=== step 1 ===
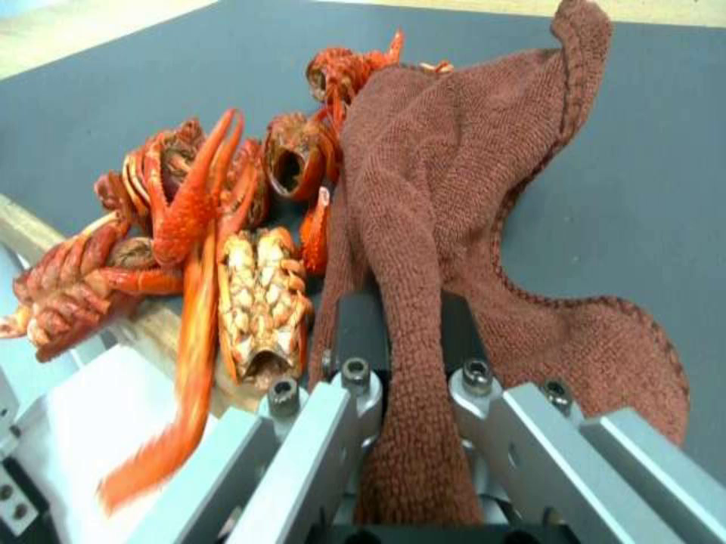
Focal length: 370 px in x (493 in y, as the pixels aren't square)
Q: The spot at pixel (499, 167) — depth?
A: 15.9cm
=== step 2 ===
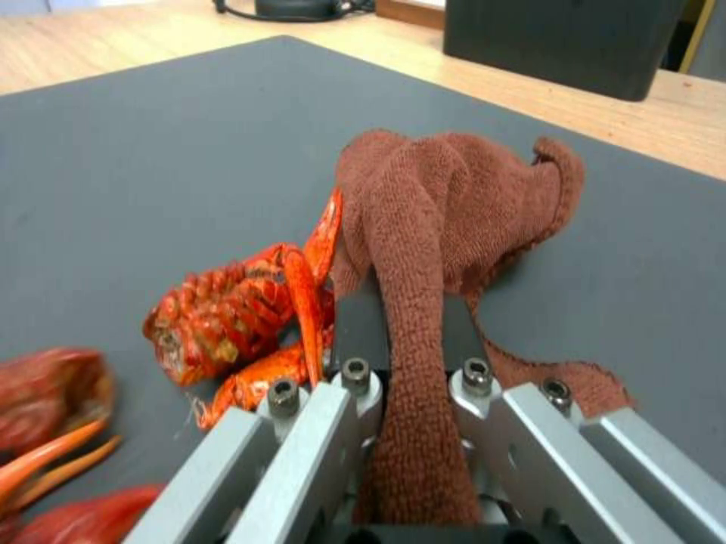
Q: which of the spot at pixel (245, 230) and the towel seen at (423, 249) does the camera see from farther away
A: The spot at pixel (245, 230)
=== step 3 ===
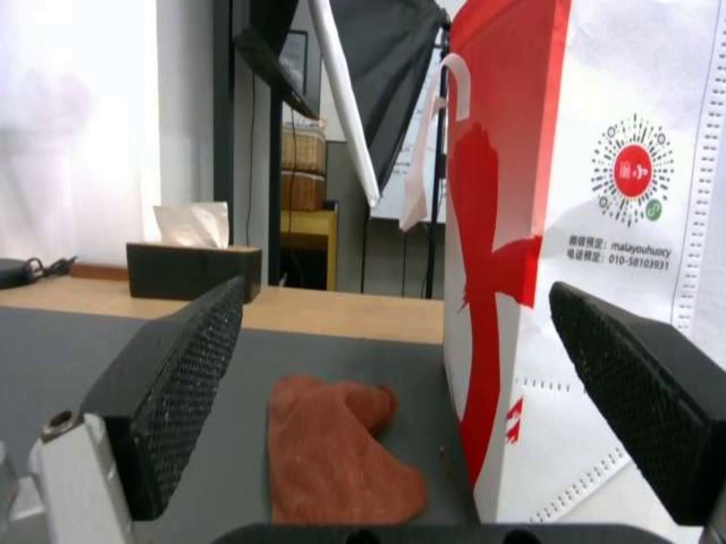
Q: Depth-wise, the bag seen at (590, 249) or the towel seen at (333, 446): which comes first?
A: The bag
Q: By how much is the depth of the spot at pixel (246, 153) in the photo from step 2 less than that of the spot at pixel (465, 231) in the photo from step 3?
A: 4.9cm
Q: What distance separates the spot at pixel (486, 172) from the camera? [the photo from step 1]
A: 15.7cm
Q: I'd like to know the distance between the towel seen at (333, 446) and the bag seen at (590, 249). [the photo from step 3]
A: 18.6cm
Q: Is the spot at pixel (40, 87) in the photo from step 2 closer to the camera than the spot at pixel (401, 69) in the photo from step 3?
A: Yep
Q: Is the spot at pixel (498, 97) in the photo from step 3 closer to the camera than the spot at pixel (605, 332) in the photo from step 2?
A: Nope
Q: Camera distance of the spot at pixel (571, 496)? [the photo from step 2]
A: 6.3cm
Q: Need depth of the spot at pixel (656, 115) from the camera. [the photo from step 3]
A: 21.4cm
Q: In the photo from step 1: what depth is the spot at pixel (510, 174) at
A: 16.0cm
